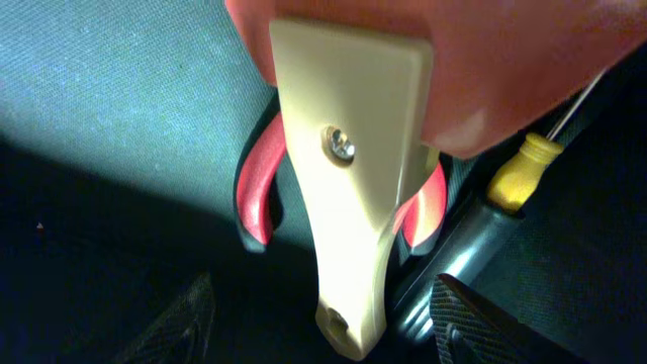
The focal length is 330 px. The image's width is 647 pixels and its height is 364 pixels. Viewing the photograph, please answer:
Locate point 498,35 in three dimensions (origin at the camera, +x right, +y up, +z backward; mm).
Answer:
(26, 21, -47)

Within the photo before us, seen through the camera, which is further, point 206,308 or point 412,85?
point 206,308

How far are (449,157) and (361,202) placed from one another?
0.156 feet

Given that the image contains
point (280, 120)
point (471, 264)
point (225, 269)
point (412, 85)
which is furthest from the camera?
point (225, 269)

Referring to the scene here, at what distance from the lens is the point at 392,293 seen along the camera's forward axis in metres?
0.132

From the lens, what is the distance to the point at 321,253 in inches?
3.97

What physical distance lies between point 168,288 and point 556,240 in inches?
5.42

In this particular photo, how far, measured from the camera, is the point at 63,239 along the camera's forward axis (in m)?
0.128

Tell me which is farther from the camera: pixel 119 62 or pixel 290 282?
pixel 290 282

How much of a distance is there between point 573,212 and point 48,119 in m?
0.165

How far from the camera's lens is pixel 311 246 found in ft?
0.432

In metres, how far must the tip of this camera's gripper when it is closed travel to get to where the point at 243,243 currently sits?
0.039

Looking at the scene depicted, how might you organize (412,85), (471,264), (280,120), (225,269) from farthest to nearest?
(225,269), (471,264), (280,120), (412,85)

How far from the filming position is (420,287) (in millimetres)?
121

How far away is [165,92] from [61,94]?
0.033 m

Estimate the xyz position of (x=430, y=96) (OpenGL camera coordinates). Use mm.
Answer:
(19, 15, -58)

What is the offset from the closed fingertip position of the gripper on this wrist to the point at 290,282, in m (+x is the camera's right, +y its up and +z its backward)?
(-0.013, -0.009, -0.047)

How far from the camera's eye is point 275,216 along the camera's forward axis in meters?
0.124

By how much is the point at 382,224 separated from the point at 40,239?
0.431 ft

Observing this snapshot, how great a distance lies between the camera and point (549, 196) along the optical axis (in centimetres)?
10.3

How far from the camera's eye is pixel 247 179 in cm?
10.2

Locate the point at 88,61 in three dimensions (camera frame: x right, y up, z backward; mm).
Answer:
(-68, 35, -96)

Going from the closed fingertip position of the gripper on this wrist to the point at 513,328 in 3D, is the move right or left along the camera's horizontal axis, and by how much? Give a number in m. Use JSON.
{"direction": "right", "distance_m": 0.038}

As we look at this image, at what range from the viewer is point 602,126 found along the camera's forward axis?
0.314 ft

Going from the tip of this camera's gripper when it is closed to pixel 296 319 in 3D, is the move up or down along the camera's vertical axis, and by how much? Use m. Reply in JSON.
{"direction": "down", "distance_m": 0.028}

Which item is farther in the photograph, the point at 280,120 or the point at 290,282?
the point at 290,282
